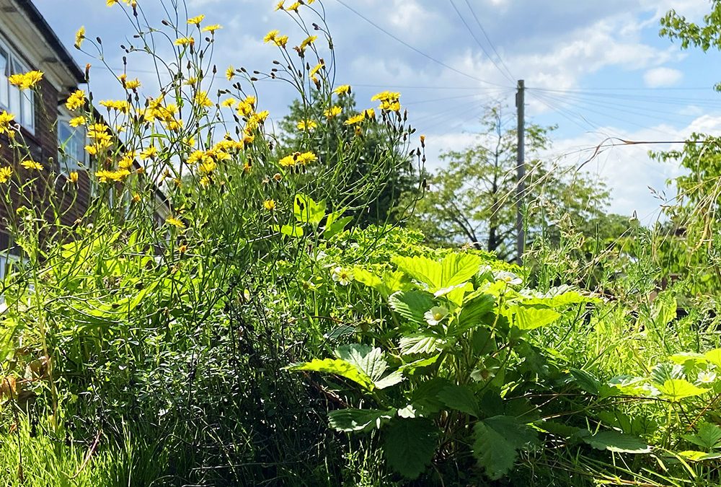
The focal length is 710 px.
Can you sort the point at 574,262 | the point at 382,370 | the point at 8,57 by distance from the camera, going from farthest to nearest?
the point at 8,57
the point at 574,262
the point at 382,370

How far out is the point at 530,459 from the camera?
7.72ft

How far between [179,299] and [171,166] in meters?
0.51

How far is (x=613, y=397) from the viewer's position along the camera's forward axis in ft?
8.16

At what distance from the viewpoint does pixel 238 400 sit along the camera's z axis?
2457mm

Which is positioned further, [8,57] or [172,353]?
[8,57]

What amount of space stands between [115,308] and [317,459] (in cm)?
95

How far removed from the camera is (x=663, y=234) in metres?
3.28

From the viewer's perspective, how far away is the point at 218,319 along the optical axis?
2.66 meters

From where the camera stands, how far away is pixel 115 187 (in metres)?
2.81

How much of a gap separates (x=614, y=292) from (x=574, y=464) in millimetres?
1447

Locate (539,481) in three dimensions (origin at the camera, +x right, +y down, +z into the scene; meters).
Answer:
(0.58, 0.77, 2.30)

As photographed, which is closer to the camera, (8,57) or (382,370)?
(382,370)

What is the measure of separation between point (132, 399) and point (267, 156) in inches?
40.4

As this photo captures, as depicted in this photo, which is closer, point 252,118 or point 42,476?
point 42,476

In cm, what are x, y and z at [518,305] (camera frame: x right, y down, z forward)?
(52, 20, 235)

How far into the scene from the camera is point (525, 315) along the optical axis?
7.47 ft

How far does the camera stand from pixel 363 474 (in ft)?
6.89

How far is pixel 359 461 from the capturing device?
7.49ft

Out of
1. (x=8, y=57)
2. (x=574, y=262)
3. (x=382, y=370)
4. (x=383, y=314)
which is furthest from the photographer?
(x=8, y=57)

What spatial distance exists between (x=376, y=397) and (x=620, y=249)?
1700 mm

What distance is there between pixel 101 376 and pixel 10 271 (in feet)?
2.00

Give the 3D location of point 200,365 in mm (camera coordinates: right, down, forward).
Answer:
(-549, 419, 2443)
